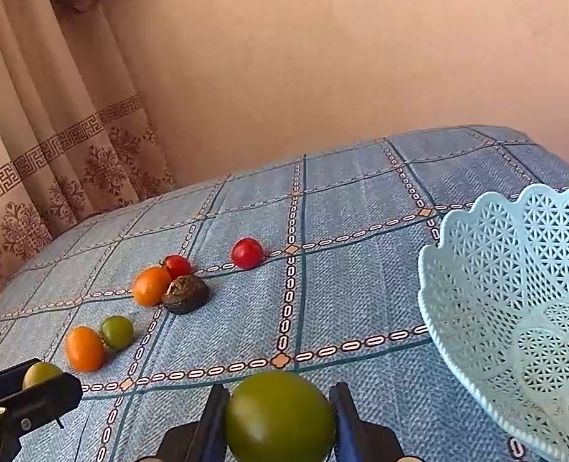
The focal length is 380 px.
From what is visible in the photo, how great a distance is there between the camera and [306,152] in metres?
1.233

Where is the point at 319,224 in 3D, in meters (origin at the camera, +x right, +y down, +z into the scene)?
(0.034, -0.006, 0.376)

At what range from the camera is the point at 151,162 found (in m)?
1.208

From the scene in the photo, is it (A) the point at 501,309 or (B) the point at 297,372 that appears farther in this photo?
(B) the point at 297,372

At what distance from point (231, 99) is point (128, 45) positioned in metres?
0.403

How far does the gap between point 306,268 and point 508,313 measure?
0.170 metres

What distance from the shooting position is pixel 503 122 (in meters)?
1.094

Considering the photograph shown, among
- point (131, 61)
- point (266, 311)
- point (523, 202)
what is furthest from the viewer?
point (131, 61)

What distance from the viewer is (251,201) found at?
0.487m

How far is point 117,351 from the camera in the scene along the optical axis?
11.82 inches

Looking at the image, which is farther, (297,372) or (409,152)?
(409,152)

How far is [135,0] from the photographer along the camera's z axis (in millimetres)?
1004

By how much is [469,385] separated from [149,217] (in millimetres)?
521

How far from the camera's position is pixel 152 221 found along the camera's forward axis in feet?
1.728

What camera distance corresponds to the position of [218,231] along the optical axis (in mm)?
427

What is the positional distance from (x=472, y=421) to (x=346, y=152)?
0.444 m

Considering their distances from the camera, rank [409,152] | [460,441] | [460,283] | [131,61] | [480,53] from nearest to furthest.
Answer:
1. [460,441]
2. [460,283]
3. [409,152]
4. [480,53]
5. [131,61]

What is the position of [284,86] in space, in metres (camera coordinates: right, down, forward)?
(0.000, -0.456, 1.138)

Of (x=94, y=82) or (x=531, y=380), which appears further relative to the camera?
(x=94, y=82)

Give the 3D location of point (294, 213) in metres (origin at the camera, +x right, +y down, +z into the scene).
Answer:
(0.010, -0.019, 0.412)

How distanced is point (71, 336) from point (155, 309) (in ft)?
0.280

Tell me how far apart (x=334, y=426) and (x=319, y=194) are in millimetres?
361

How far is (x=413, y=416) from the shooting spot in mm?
176
